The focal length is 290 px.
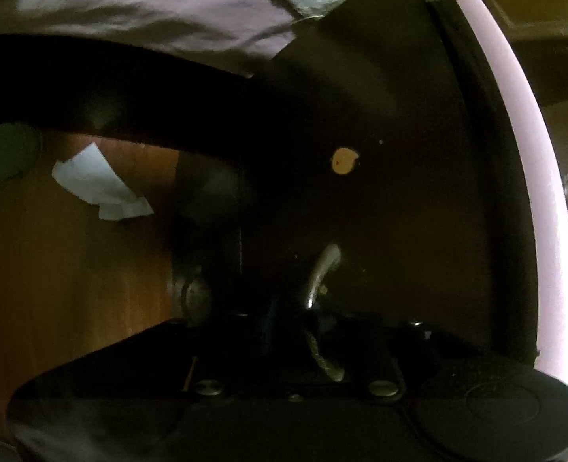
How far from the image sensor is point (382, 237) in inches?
5.66

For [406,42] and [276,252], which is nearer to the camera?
[406,42]

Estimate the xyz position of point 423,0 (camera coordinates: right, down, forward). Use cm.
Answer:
(8.1, -14.0, 12.1)

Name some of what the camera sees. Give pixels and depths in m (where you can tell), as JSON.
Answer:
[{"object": "curved metal handle", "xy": [324, 266], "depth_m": 0.169}, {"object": "round yellow sticker", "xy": [345, 160], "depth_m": 0.170}, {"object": "wooden floor", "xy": [76, 275]}]

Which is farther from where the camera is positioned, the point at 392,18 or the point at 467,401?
the point at 392,18

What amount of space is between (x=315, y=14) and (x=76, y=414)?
1.132 ft

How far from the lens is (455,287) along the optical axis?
109mm

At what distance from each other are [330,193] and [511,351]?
0.436 ft

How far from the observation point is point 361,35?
0.540ft

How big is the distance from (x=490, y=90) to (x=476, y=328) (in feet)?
0.335

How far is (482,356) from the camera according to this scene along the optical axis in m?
0.061

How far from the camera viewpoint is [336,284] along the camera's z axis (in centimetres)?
16.6

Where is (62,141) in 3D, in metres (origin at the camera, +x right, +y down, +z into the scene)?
(-0.355, -0.142, 0.353)

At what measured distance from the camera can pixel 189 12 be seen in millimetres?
210

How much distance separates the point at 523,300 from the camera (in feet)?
0.264

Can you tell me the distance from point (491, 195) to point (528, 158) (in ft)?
0.078

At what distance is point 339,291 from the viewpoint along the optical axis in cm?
16.3

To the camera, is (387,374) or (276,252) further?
(276,252)
